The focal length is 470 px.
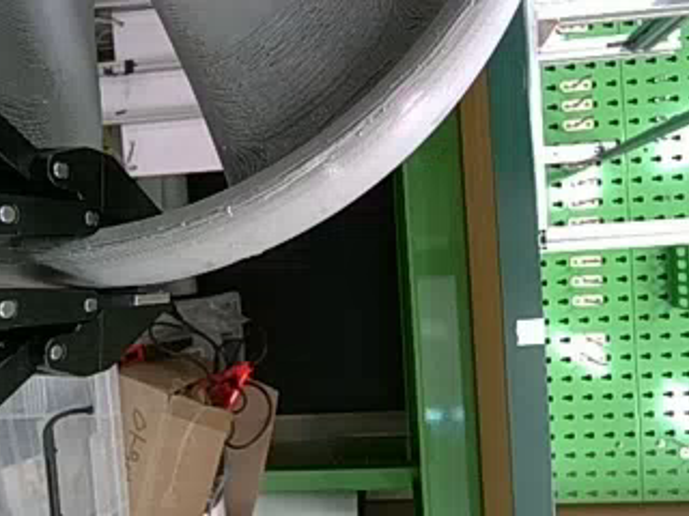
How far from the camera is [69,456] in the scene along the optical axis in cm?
65.3

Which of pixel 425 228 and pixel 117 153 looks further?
pixel 117 153

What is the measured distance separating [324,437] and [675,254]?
1038 mm

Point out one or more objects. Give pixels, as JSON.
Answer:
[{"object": "cable-topped cardboard box", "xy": [160, 441]}, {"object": "gray wheel", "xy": [328, 179]}]

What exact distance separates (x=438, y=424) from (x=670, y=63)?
119.8 centimetres

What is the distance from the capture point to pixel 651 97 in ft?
3.784

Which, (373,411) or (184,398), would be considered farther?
(373,411)

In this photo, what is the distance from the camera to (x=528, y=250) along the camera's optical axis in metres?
0.337

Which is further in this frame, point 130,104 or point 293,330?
point 293,330

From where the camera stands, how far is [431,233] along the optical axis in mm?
468

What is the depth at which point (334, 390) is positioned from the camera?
1300 mm

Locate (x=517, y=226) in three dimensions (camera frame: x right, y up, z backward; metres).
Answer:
(0.127, 0.023, -0.338)

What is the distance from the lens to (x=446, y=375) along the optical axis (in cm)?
46.3

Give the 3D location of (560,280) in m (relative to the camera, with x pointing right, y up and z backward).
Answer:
(0.555, -0.058, -1.176)

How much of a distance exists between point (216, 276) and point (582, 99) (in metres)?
1.077

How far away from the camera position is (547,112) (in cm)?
117.8

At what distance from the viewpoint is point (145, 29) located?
894 mm

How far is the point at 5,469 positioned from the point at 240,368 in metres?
0.339
